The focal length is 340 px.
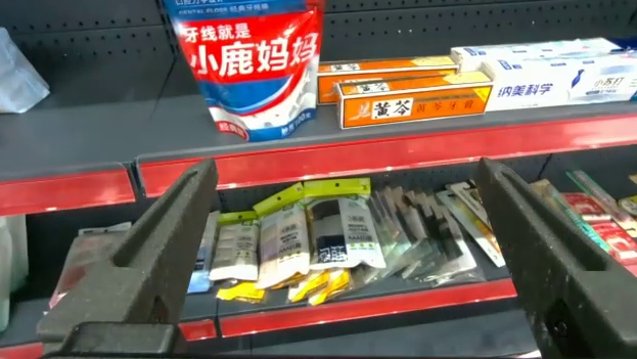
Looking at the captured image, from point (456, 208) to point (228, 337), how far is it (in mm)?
590

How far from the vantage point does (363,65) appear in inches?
17.02

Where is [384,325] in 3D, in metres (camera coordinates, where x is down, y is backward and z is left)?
(0.420, -0.961, -0.188)

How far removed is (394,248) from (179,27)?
0.549m

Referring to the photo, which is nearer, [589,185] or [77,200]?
[77,200]

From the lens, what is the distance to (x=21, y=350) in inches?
25.52

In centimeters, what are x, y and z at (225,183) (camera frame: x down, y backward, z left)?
(0.5, -38.7, 10.8)

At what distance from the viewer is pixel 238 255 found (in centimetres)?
71.9

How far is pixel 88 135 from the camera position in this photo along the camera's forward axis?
43.1cm

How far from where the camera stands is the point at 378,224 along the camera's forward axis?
0.728 metres

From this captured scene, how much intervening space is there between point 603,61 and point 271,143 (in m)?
0.416

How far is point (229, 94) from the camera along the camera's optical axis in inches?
14.13

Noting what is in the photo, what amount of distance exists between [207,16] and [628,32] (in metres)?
0.791

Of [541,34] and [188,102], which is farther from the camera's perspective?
[541,34]

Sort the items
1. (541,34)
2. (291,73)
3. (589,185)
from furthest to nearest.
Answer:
1. (589,185)
2. (541,34)
3. (291,73)

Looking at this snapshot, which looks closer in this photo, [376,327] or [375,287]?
[375,287]

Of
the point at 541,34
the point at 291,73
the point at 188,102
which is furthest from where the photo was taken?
the point at 541,34

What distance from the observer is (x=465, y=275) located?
2.227 feet

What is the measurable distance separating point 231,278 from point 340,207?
27.5cm

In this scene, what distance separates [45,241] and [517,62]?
102.1cm

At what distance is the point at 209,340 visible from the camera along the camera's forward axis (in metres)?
0.754

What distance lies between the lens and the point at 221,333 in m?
0.693

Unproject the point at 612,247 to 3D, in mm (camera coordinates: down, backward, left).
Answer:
(145, -720, -630)
